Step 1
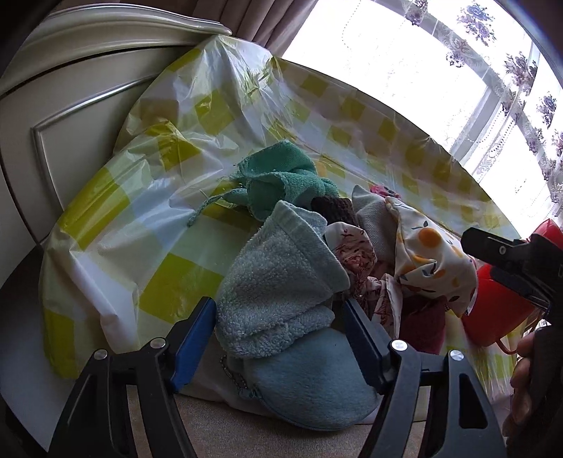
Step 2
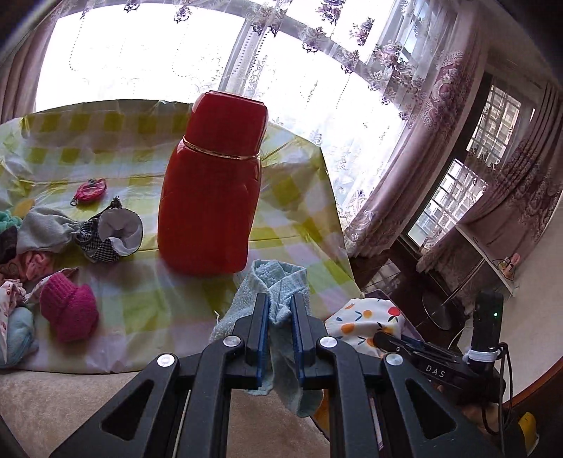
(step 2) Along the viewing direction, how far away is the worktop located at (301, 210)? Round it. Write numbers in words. forty-eight centimetres
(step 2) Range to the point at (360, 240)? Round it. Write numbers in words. one hundred thirty-four centimetres
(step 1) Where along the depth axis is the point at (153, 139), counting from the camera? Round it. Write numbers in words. fifteen centimetres
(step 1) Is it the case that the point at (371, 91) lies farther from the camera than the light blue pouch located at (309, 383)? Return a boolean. true
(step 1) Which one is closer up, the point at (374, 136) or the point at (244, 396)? the point at (244, 396)
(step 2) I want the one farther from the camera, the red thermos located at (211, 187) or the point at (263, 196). the point at (263, 196)
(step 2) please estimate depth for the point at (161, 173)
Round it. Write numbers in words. forty-five centimetres
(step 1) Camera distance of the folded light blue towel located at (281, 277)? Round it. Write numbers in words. eleven centimetres
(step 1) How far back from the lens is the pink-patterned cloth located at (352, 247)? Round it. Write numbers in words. thirteen centimetres
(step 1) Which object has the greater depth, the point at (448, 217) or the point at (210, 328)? the point at (448, 217)
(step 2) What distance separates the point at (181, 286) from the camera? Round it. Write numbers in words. twenty-six centimetres
